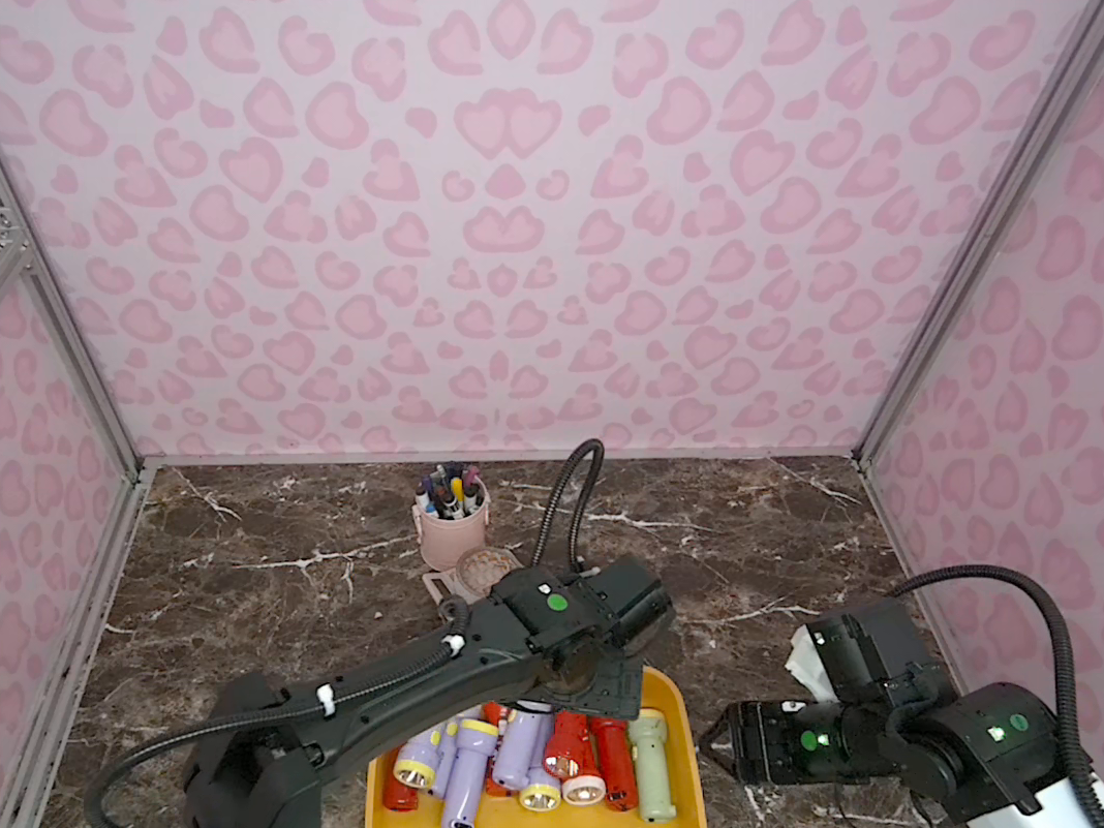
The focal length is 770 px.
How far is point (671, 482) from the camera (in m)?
1.198
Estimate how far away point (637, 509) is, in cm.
116.7
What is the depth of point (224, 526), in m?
1.151
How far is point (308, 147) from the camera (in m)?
0.904
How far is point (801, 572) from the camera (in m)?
1.091
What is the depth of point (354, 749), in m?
0.490
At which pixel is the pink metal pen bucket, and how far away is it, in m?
(448, 546), 1.037 m
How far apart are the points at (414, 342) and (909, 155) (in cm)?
65.2
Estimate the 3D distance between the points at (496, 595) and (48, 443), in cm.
78.5
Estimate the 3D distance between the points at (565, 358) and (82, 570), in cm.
78.2
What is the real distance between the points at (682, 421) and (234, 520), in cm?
71.1
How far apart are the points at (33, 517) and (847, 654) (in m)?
0.971
